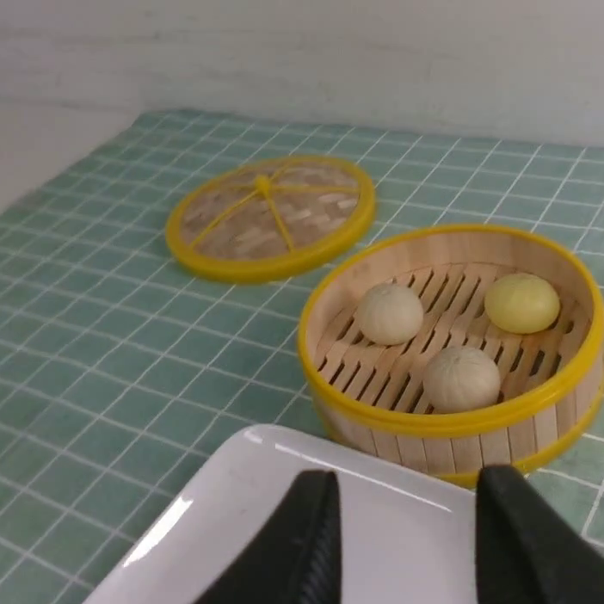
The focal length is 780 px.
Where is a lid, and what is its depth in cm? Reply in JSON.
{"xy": [279, 213], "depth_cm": 77.3}
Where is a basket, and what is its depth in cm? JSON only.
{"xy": [447, 259], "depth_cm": 65.1}
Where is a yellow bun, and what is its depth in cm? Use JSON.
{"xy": [520, 298], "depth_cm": 56.1}
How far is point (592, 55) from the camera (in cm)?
75.5
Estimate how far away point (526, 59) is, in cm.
79.2
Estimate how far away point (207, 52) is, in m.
1.003
